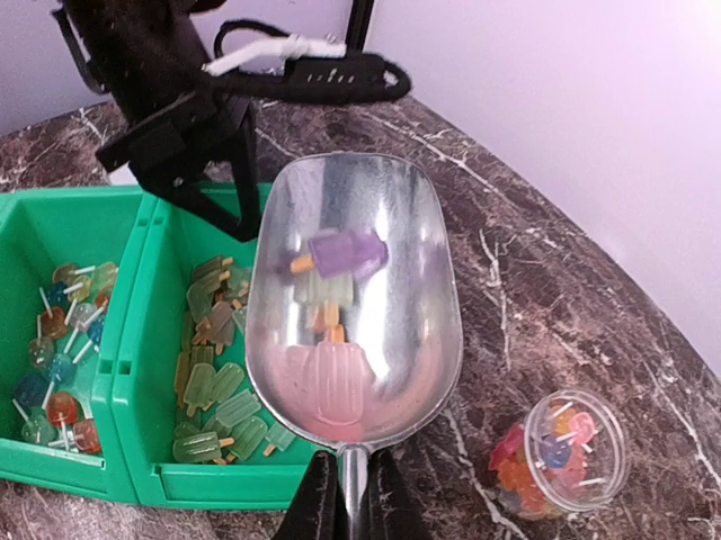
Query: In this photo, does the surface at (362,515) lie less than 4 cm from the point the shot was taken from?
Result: no
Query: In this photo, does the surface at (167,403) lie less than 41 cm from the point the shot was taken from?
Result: yes
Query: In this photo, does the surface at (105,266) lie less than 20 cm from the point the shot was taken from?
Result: no
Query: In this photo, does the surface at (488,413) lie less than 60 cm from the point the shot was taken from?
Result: yes
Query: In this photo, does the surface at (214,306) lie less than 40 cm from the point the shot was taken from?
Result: yes
